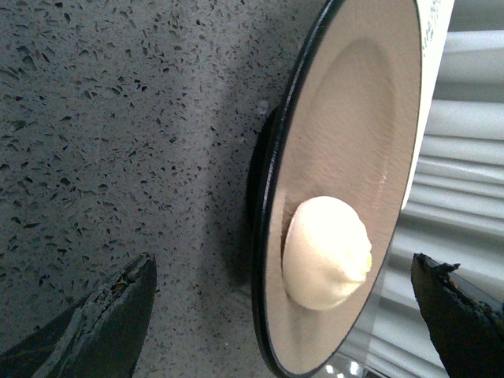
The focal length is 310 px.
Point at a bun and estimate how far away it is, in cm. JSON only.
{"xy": [327, 252], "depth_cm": 14.0}
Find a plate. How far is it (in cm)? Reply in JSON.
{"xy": [346, 119], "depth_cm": 20.5}
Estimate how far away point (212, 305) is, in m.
0.16
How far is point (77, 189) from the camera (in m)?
0.10
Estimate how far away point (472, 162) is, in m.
0.52
